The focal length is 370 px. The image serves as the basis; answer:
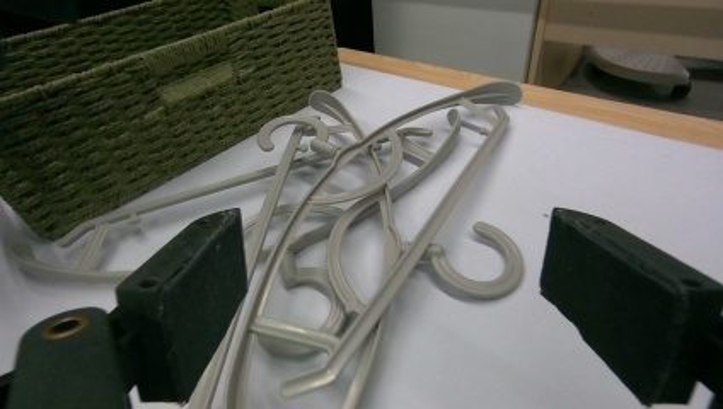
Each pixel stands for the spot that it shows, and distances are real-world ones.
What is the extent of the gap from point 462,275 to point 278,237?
13.6 centimetres

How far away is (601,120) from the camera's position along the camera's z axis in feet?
1.331

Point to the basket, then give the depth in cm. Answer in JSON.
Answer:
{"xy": [128, 109], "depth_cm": 33.6}

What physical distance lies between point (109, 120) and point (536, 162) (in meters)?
0.384

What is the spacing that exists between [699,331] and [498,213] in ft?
0.773

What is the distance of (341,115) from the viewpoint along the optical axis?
386 mm

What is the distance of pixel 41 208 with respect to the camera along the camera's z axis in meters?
0.315

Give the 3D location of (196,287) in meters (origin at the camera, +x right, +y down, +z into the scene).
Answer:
(-0.033, 0.017, 0.073)

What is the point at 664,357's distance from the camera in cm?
6.5

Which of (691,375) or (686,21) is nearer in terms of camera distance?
(691,375)

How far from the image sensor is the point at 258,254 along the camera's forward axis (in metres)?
0.272

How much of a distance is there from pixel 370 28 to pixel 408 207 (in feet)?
4.527

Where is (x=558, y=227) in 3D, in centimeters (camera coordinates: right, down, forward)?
(4.9, 0.6, 9.1)

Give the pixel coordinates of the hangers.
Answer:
(375, 196)

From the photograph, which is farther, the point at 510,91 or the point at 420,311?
the point at 510,91

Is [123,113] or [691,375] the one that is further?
[123,113]

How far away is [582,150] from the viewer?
33.8 centimetres

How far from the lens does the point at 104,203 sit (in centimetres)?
34.7

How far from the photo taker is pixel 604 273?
77 mm
